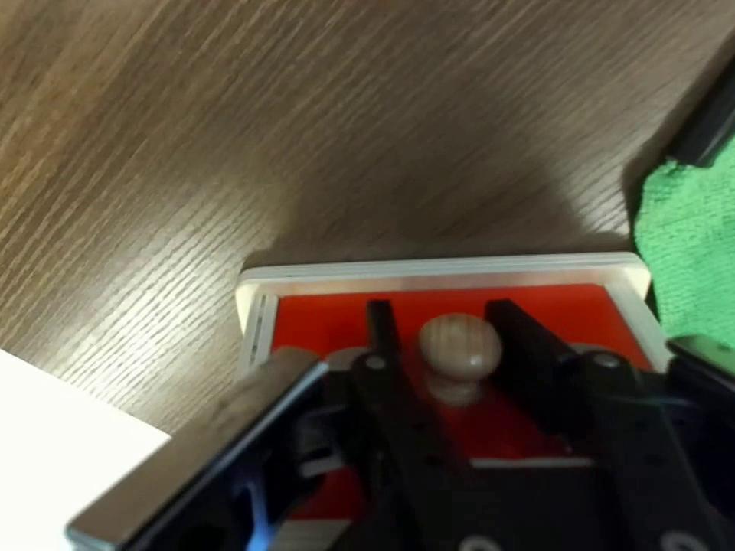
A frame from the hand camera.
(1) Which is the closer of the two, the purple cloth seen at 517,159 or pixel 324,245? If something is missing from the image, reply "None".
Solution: None
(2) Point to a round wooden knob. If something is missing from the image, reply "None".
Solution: 460,345
